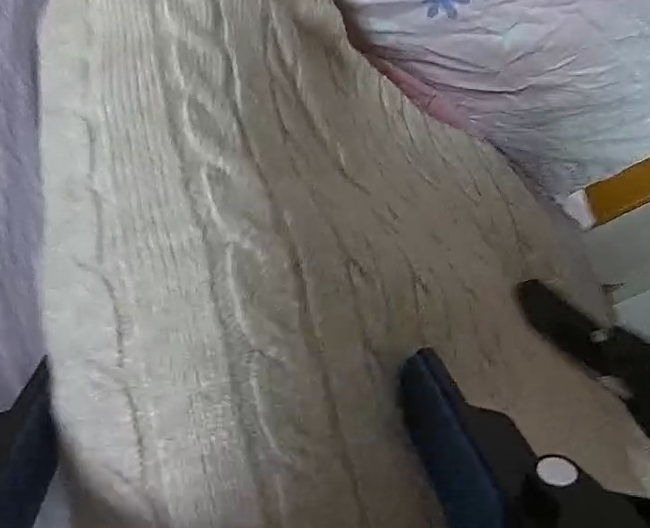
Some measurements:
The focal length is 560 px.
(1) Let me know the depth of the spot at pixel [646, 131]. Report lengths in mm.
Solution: 358
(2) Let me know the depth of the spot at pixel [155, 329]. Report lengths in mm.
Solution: 95
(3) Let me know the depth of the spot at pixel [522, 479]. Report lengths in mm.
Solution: 81
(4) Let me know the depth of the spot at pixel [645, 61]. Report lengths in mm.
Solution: 292
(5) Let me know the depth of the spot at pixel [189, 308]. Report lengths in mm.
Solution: 97
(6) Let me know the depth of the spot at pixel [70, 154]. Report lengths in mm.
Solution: 106
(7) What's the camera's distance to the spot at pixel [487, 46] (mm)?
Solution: 249
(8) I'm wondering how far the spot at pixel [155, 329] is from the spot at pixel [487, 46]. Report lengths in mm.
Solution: 222
